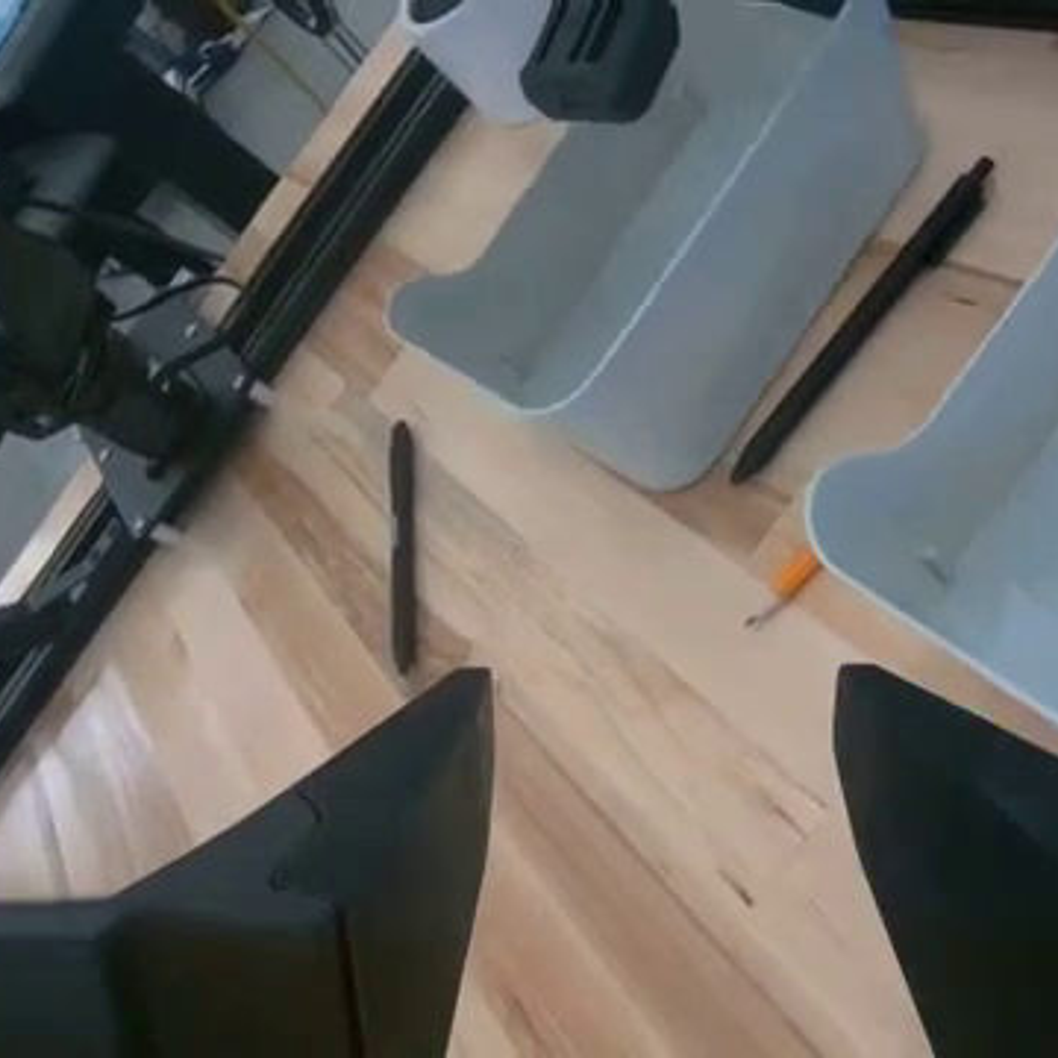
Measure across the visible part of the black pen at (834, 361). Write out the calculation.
Physical size ≈ 14.2 cm
Opposite edges: (736, 483), (991, 168)
Size in pixels = √((991 − 736)² + (483 − 168)²) = 405 px
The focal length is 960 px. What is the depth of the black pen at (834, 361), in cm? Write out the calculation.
Depth = focal length × physical size / size in pixels = 960 × 14.2 / 405 = 33.7 cm
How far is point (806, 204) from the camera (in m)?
0.325
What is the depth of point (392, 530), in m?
0.467
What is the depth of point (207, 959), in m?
0.042
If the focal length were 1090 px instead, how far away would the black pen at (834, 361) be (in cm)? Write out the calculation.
Depth = focal length × physical size / size in pixels = 1090 × 14.2 / 405 = 38.2 cm
